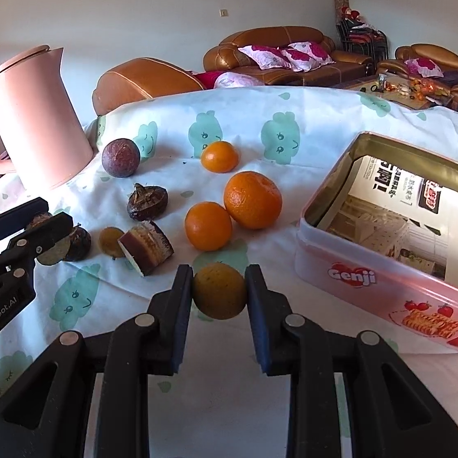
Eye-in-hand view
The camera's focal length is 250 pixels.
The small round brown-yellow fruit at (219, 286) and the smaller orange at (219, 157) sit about 7.1 in from each other.
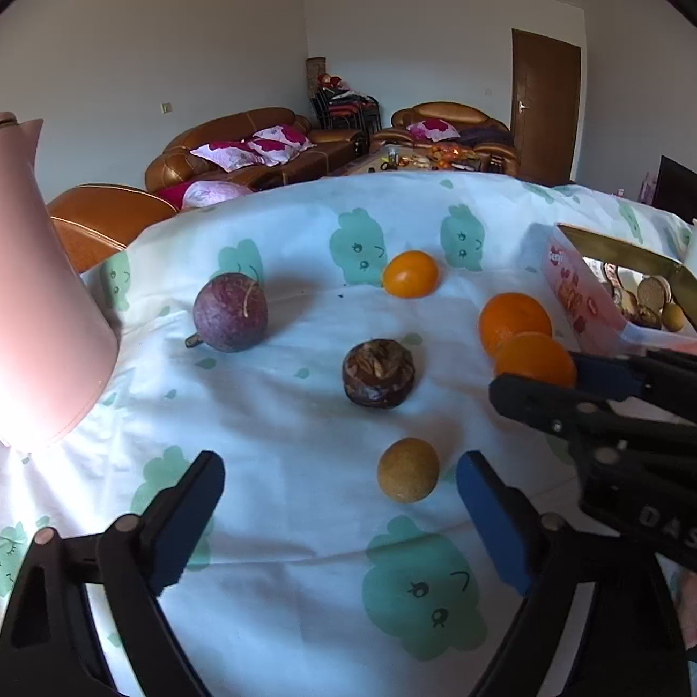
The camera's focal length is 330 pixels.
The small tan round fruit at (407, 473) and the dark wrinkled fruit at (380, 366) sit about 2.2 in from each other.
